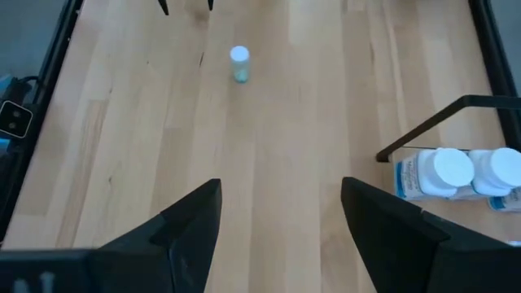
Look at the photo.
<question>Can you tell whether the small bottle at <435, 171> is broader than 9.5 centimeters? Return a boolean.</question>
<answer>false</answer>
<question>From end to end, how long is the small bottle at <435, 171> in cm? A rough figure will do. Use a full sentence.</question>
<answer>The estimate for the length of the small bottle at <435, 171> is 8 centimeters.</answer>
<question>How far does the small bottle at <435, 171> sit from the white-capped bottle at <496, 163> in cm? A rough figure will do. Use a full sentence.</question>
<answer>Taking depth into account, the white-capped bottle at <496, 163> and the small bottle at <435, 171> are 6 centimeters apart.</answer>
